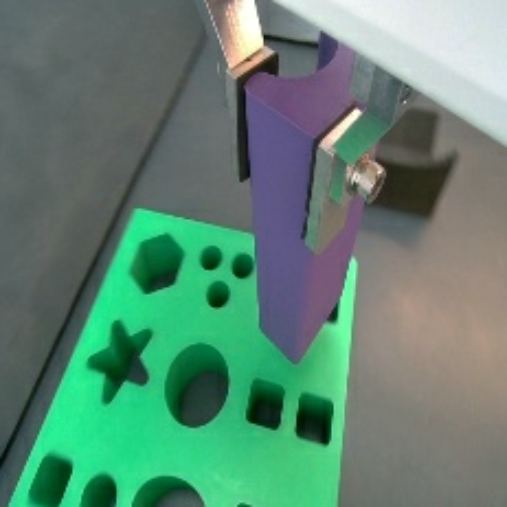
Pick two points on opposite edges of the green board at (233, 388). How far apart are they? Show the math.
True size: about 23.2 cm
Opposite edges: (64, 375), (344, 398)
Apparent size = sqrt((344 - 64)^2 + (398 - 375)^2) = 281 px
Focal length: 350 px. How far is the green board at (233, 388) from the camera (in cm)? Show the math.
Depth = focal length * true size / apparent size = 350 * 23.2 / 281 = 28.9 cm
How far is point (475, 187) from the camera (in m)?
0.424
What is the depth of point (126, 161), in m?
0.440
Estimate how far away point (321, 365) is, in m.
0.284
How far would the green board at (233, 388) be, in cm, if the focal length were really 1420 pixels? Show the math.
Depth = focal length * true size / apparent size = 1420 * 23.2 / 281 = 117.2 cm
